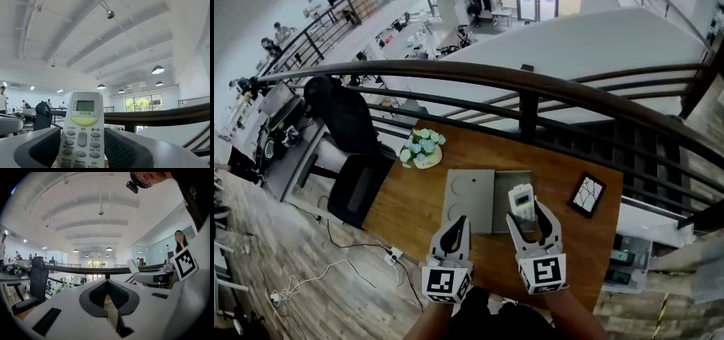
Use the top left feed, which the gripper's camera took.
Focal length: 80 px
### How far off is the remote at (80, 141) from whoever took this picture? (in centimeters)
approx. 7.9 cm

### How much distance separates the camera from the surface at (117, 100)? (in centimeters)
approx. 615.5 cm

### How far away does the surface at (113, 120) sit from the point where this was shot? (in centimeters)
approx. 50.9 cm

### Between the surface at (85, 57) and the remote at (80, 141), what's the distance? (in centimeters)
approx. 462.9 cm

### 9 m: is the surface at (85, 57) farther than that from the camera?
no

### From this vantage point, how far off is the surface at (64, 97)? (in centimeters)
approx. 525.2 cm

